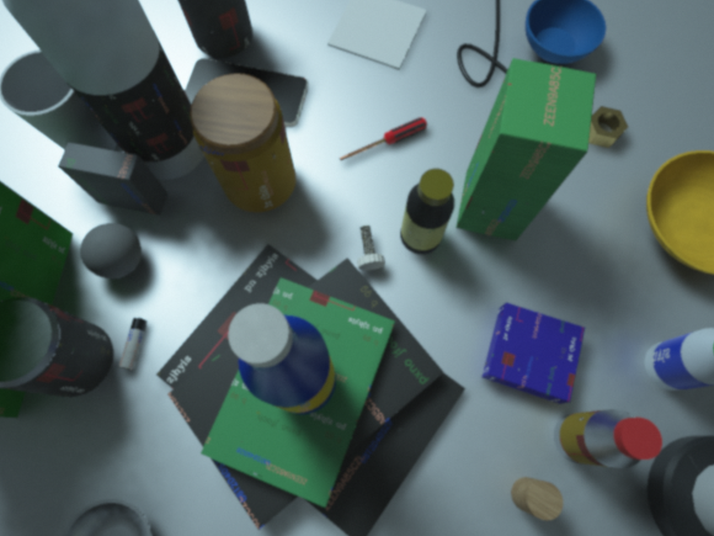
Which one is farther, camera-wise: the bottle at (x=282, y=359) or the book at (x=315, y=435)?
book
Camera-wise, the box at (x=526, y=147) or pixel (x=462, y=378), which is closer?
box at (x=526, y=147)
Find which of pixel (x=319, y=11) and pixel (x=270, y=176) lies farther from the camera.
pixel (x=319, y=11)
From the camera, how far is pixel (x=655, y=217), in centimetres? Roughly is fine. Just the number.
57
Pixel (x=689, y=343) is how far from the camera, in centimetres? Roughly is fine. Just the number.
46
